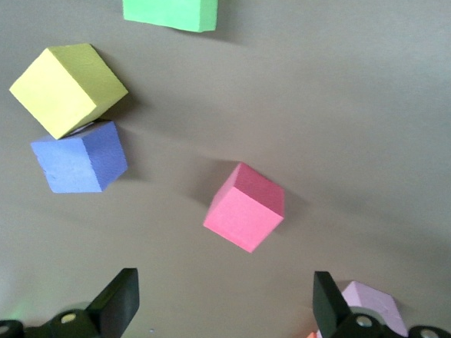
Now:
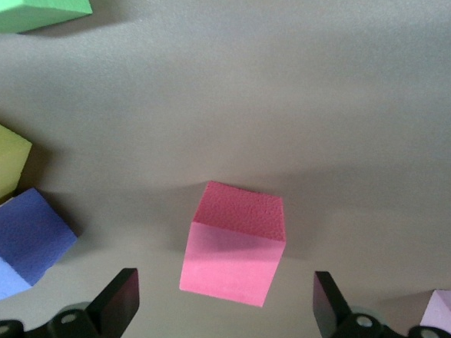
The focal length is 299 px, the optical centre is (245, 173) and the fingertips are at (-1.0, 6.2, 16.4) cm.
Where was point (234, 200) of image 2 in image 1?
[256, 180]
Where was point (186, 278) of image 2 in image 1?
[211, 220]
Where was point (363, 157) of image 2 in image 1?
[343, 181]
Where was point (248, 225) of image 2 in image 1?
[263, 200]
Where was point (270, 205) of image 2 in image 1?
[277, 192]
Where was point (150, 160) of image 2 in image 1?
[205, 133]
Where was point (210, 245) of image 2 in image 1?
[236, 204]
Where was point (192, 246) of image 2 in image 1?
[224, 200]
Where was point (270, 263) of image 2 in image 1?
[267, 227]
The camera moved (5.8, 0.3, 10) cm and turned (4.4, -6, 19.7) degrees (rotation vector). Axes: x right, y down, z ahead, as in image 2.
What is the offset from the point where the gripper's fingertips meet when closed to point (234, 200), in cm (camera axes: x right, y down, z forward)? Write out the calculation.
In image 1: (256, 180)
Lens distortion: small
With the camera's turn undone = (256, 180) rotated by (-4.4, 6, -19.7) degrees = (293, 193)
Parallax in x = 293 - 234 = 59 px
Pixels from centre = 293 - 245 = 48 px
Depth = (focal length · move right - pixels from centre · move ahead) / parallax = (299 · 5.8 - 48 · 10) / 59 = (1734.2 - 480) / 59 = 1254.2 / 59 = 21.3 cm
Right of the camera = (x - centre x) · depth / focal length = (234 - 245) · 21.3 / 299 = -0.8 cm
Down from the camera = (y - centre y) · depth / focal length = (200 - 173) · 21.3 / 299 = 1.9 cm
Offset = (right, down, depth) - fingertips = (-0.8, 1.9, 21.3) - (-1.0, 6.2, 16.4) = (0.2, -4.3, 4.9) cm
Would closing now pinch that exact spot? no
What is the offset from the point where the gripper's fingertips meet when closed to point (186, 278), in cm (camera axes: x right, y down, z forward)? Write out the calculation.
In image 1: (211, 220)
Lens distortion: small
With the camera's turn undone = (211, 220) rotated by (-4.4, 6, -19.7) degrees = (264, 247)
Parallax in x = 264 - 186 = 78 px
Pixels from centre = 264 - 245 = 19 px
Depth = (focal length · move right - pixels from centre · move ahead) / parallax = (299 · 5.8 - 19 · 10) / 78 = (1734.2 - 190) / 78 = 1544.2 / 78 = 19.8 cm
Right of the camera = (x - centre x) · depth / focal length = (186 - 245) · 19.8 / 299 = -3.9 cm
Down from the camera = (y - centre y) · depth / focal length = (278 - 173) · 19.8 / 299 = 7.0 cm
Offset = (right, down, depth) - fingertips = (-3.9, 7.0, 19.8) - (-1.0, 6.2, 16.4) = (-2.9, 0.8, 3.4) cm
Would closing now pinch that exact spot? no
